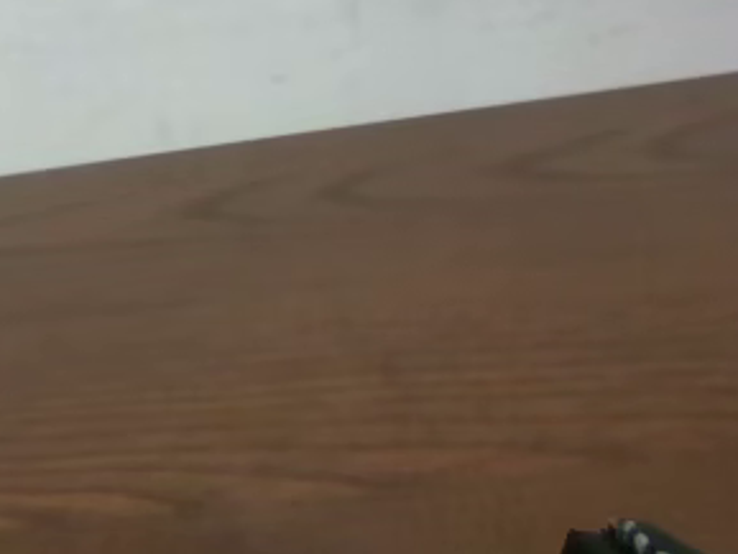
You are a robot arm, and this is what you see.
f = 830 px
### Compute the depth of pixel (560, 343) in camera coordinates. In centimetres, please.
Approximately 39.6 centimetres

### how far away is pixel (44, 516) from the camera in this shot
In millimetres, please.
Approximately 314 millimetres

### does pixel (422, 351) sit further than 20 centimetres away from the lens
Yes

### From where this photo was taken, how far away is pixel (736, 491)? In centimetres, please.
Approximately 32.1 centimetres

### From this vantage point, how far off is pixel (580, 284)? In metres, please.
Approximately 0.435 metres

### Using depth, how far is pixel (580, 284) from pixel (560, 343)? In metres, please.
Approximately 0.050 metres

